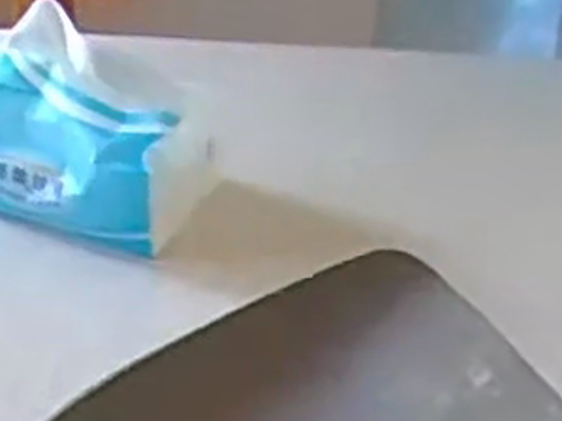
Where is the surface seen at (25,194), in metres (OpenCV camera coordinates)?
(-0.136, -0.008, 0.640)

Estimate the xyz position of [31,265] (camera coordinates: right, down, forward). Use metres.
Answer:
(-0.130, 0.029, 0.626)

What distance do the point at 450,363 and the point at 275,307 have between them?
2.99 inches

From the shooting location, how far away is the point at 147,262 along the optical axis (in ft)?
2.07

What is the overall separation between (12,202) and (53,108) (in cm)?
5.7

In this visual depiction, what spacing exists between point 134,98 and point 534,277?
238 mm

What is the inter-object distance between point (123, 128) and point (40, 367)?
0.13m

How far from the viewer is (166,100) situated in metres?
0.64

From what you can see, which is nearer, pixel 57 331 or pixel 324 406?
pixel 324 406

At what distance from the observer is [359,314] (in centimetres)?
48.7

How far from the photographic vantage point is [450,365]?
18.54 inches

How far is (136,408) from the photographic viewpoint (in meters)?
0.48

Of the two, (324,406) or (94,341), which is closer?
(324,406)

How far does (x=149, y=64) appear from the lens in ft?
2.07

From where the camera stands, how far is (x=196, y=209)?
0.66 meters

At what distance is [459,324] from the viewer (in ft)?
1.56

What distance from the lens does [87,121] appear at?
2.054 feet

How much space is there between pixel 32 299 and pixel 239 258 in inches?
4.32

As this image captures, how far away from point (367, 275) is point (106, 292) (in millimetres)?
178

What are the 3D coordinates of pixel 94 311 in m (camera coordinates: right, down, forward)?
(-0.094, 0.051, 0.604)

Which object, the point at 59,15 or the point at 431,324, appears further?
the point at 59,15
